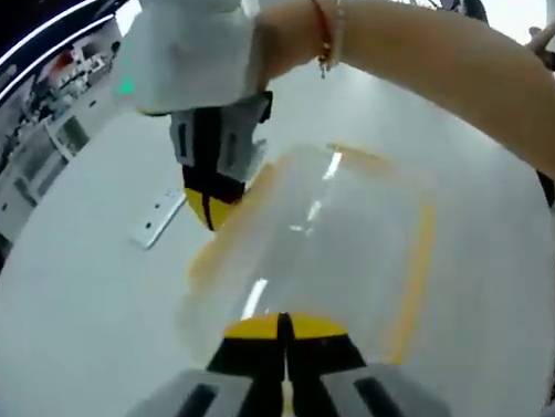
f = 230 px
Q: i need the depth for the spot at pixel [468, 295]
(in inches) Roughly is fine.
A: around 6 inches
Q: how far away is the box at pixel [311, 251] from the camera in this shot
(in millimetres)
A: around 232 millimetres
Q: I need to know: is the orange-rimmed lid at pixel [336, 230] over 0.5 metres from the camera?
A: no
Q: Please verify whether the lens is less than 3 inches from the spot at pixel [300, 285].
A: no
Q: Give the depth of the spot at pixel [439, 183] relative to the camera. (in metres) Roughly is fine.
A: around 0.25 metres
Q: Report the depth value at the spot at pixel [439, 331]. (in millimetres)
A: around 153 millimetres
